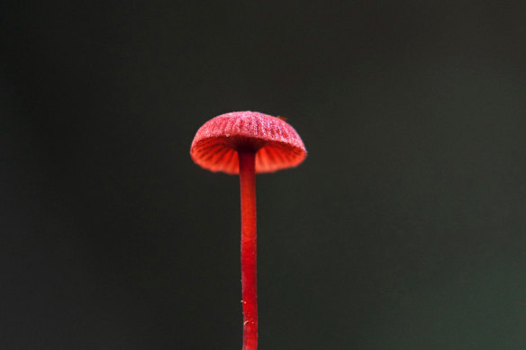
For a two-finger grasp, how wide is the mushroom at (248, 159)? Measure in millimetres. Just the number. Answer: 12
